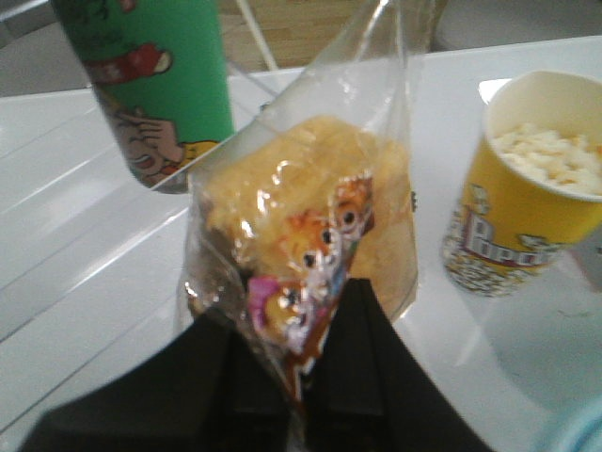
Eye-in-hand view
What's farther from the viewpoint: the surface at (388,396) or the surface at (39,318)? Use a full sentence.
Between the surface at (388,396) and the surface at (39,318), the greater distance from the camera belongs to the surface at (39,318).
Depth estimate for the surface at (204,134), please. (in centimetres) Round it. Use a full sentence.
The surface at (204,134) is at a depth of 24 cm.
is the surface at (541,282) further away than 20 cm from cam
yes
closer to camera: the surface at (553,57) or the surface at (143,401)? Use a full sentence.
Of the surface at (553,57) and the surface at (143,401), the shallower in depth is the surface at (143,401).
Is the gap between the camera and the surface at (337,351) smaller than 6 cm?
no
